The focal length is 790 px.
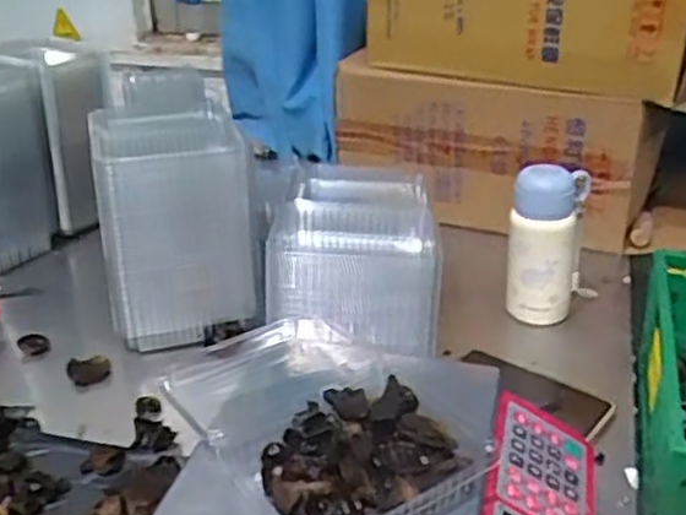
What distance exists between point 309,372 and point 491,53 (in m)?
0.570

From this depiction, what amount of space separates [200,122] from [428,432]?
1.908 feet

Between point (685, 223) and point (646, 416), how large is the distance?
0.432 meters

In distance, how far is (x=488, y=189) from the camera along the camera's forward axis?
115.1 cm

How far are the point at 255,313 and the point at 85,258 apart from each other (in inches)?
16.28

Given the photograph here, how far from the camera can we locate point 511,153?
1.098 m

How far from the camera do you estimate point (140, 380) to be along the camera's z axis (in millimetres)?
903

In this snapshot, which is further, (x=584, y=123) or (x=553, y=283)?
(x=584, y=123)

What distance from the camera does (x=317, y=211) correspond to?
875mm

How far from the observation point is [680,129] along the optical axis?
4.347 feet

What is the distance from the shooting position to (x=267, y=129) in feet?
5.383

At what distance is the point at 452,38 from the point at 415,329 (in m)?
0.458

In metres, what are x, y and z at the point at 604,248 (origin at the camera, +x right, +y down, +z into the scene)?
(0.357, -0.013, 1.103)

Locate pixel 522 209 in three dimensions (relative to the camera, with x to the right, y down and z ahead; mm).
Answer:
(204, -56, 913)

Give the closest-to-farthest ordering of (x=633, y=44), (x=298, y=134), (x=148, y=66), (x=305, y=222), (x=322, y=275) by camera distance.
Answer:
1. (x=322, y=275)
2. (x=305, y=222)
3. (x=633, y=44)
4. (x=298, y=134)
5. (x=148, y=66)

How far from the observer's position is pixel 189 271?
35.46 inches

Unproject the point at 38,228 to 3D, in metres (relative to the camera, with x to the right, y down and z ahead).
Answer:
(-0.463, -0.044, 1.179)

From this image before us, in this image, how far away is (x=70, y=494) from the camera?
0.736 metres

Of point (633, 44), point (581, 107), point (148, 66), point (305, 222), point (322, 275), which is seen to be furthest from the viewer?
point (148, 66)

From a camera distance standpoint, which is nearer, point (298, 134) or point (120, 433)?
point (120, 433)

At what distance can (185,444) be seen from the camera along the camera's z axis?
791mm

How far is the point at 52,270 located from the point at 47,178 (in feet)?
0.463

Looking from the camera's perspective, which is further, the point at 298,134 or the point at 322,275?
the point at 298,134
